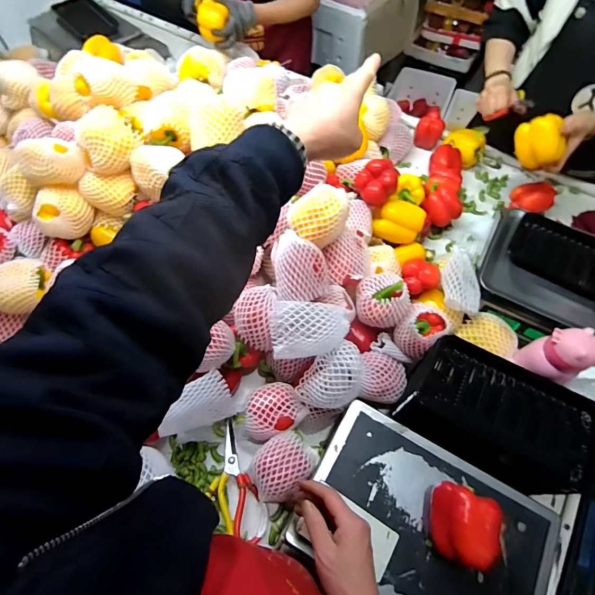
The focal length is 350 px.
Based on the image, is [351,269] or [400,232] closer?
[351,269]

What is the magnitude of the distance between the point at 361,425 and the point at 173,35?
4.787 ft

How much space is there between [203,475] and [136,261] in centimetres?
50.5

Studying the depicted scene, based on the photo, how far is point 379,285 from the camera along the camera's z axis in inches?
23.94

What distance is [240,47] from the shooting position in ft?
3.771

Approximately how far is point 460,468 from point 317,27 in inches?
67.26

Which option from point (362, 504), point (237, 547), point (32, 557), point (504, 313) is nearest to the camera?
point (32, 557)

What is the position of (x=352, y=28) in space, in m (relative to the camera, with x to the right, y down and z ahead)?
(0.224, -1.103, 1.478)

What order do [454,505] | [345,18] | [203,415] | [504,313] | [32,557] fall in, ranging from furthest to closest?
[345,18] > [504,313] > [203,415] > [454,505] > [32,557]

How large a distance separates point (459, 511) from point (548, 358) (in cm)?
29.2

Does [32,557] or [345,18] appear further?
[345,18]

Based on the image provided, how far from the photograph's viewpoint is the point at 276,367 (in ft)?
2.101

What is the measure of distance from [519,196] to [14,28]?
64.24 inches

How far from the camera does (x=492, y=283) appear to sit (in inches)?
27.23

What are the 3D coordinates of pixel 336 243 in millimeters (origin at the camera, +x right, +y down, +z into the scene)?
(69, -96, 627)

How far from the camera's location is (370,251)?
671mm

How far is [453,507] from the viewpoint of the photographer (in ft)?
1.449

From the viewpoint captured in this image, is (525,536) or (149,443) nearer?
(525,536)

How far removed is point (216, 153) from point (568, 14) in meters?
0.888

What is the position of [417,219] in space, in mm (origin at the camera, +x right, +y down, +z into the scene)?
(248, -161, 735)

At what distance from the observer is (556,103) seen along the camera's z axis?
80.7 cm

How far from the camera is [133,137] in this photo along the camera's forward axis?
2.156 feet

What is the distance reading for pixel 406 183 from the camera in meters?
0.769
